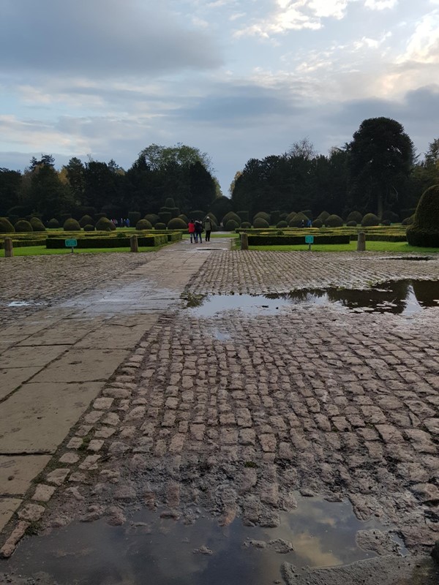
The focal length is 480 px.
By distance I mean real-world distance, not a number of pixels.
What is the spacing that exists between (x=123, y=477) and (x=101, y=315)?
485 centimetres

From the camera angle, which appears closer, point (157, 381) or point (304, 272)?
point (157, 381)

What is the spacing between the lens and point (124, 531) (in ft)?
7.36

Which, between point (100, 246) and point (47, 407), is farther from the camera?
point (100, 246)

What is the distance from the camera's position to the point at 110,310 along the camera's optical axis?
772 centimetres

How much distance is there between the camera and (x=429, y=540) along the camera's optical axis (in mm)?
2145

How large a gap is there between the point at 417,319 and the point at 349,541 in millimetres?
4999

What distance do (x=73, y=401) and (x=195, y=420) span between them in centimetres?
102

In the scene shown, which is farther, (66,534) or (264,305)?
(264,305)

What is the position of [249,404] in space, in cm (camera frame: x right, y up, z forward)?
(23, -86, 366)

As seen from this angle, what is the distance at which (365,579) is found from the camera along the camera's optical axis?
1.94 metres

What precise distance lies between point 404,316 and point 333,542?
17.3 feet

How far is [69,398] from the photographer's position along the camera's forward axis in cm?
379

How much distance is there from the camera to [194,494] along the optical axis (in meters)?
2.53

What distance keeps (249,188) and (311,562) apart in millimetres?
68412

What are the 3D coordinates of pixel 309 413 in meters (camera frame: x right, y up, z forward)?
(0.66, -0.88, 3.48)

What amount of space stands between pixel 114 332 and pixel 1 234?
32.8 metres

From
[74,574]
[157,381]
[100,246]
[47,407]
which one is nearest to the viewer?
[74,574]

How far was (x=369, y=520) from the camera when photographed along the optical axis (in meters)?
2.30

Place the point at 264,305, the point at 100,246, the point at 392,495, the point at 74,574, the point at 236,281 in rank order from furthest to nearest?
the point at 100,246
the point at 236,281
the point at 264,305
the point at 392,495
the point at 74,574

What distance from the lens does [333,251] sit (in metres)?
20.0

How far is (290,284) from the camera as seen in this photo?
407 inches

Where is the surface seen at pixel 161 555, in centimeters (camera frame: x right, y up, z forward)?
(-25, -114, 209)
